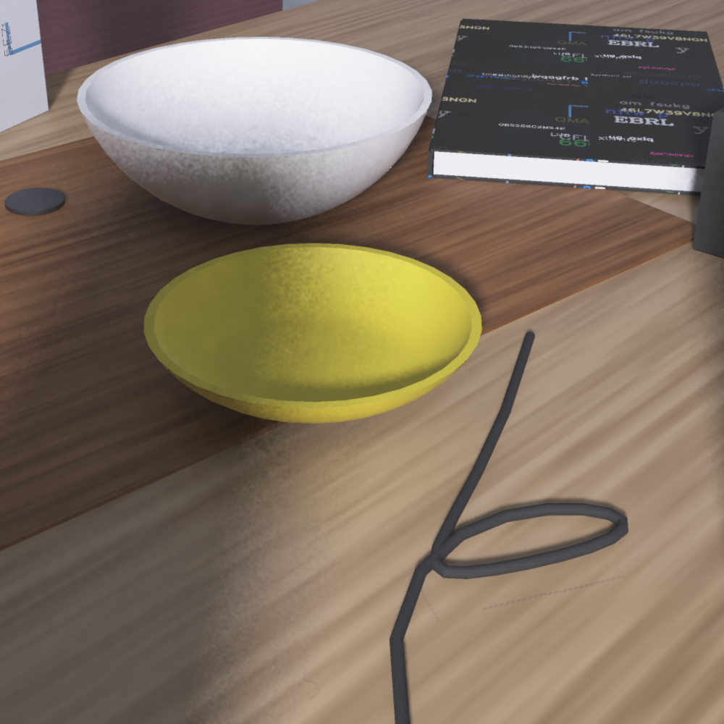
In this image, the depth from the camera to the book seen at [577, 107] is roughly 22.8 inches.
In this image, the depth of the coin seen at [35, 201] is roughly 20.1 inches.
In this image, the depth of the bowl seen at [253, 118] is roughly 22.0 inches.
